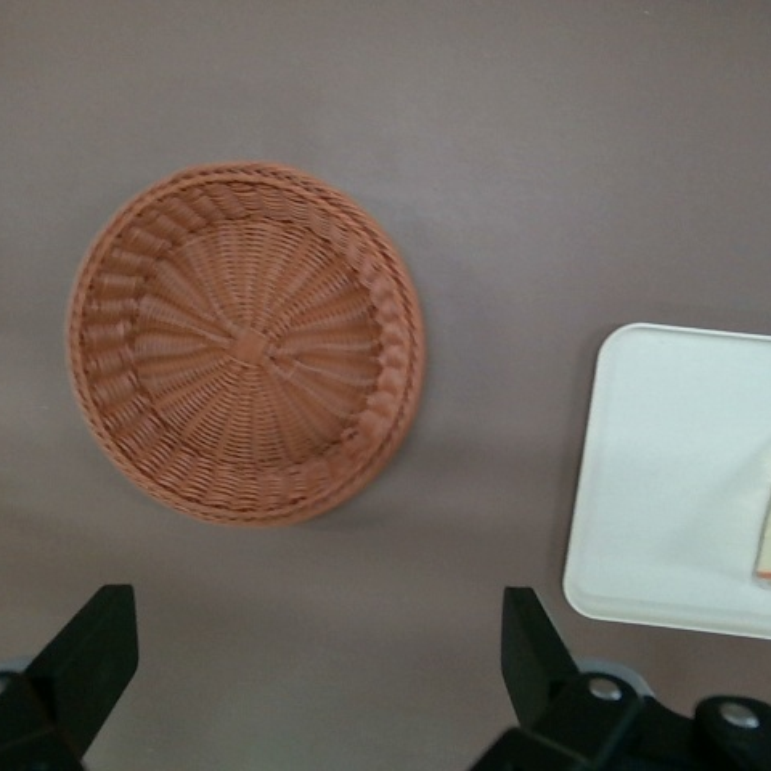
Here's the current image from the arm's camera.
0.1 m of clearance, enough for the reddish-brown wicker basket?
Nope.
